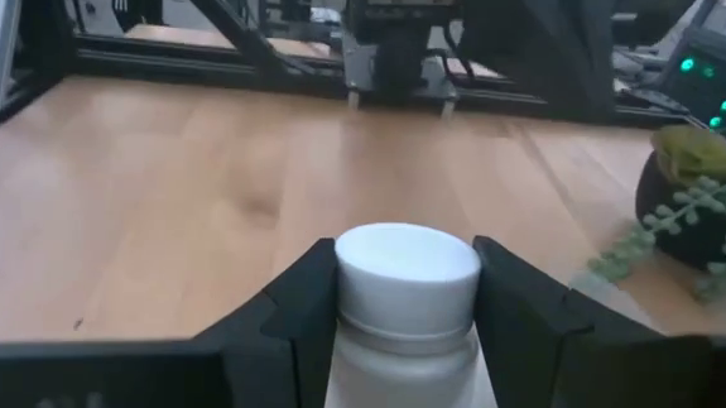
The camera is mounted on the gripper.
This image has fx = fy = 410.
(1) How far does the camera sit from the surface at x=318, y=115, in m? Answer in JSON.
Solution: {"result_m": 0.417}
(2) For the surface at x=67, y=30 and the surface at x=474, y=369, how much farther from the camera is the first, in m? Answer in JSON.
Solution: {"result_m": 0.304}
(3) Given the surface at x=407, y=312 and the surface at x=655, y=144, return the one closer to the camera. Answer in JSON.
Solution: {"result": "surface at x=407, y=312"}
(4) How far away does the surface at x=222, y=72 sit from the point where this was shot, in m? Answer in JSON.
Solution: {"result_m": 0.428}
(5) From the camera, how far is the surface at x=364, y=205, in m? Answer in JSON.
Solution: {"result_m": 0.310}
